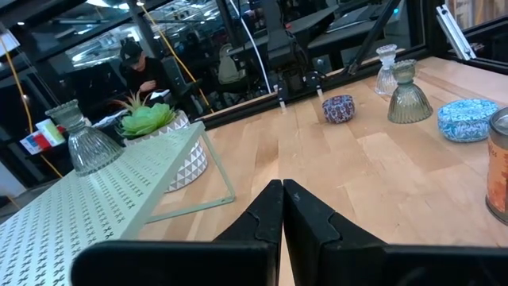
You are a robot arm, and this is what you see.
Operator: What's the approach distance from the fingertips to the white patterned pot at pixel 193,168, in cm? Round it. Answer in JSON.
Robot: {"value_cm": 39}
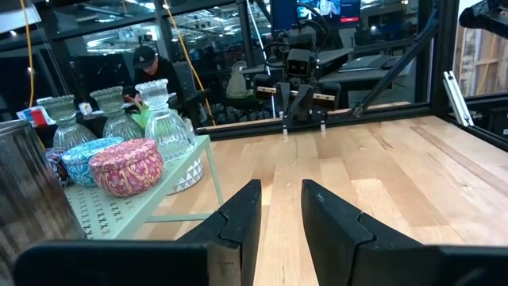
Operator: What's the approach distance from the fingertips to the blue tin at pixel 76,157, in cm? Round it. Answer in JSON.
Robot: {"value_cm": 14}
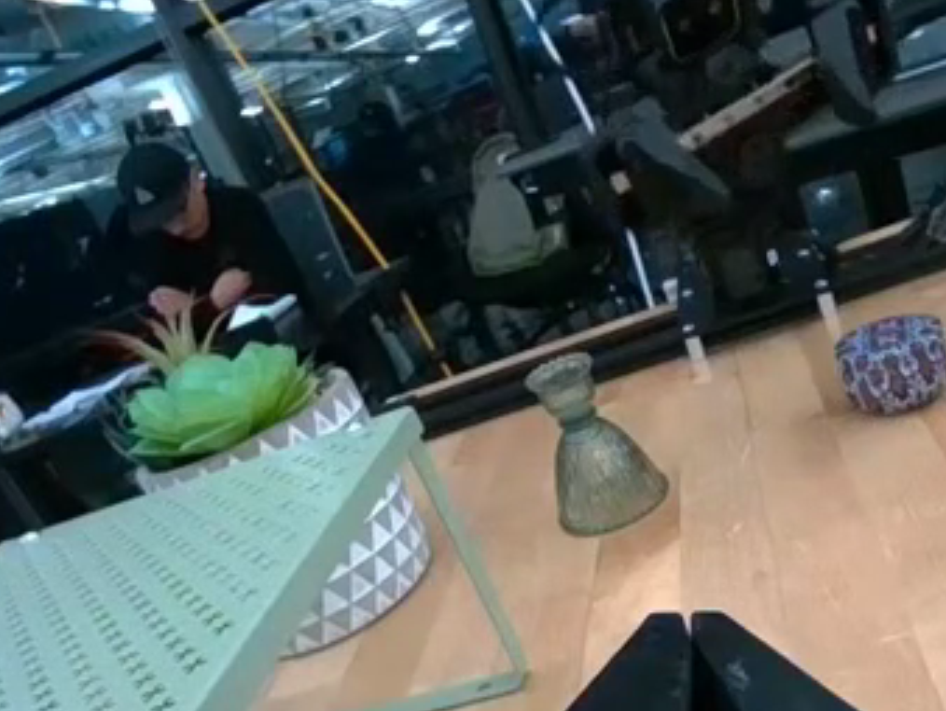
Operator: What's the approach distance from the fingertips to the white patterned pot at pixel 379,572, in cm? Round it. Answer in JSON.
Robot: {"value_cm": 39}
